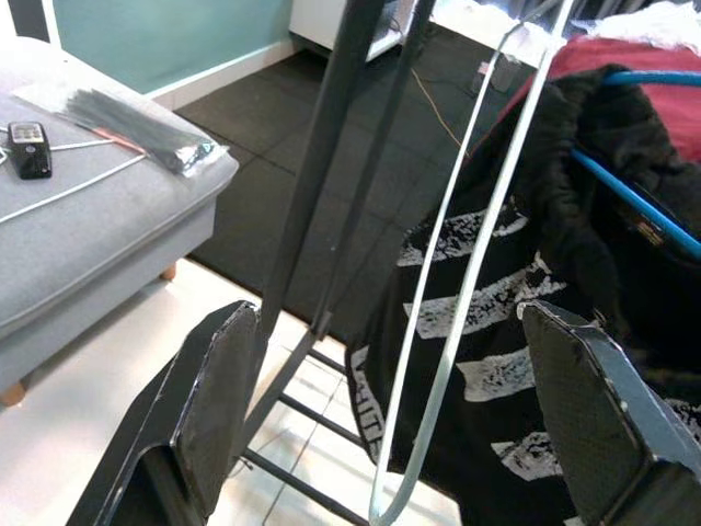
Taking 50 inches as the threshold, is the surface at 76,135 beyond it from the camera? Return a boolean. false
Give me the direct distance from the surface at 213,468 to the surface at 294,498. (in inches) 31.0 inches
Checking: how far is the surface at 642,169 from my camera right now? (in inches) 10.6 inches
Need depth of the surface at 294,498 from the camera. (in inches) 30.1 inches
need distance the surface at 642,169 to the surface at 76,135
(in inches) 29.4 inches
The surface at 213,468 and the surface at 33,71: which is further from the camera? the surface at 33,71
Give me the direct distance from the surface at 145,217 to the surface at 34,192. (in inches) 5.4 inches
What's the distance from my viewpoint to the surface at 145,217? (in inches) 26.1 inches
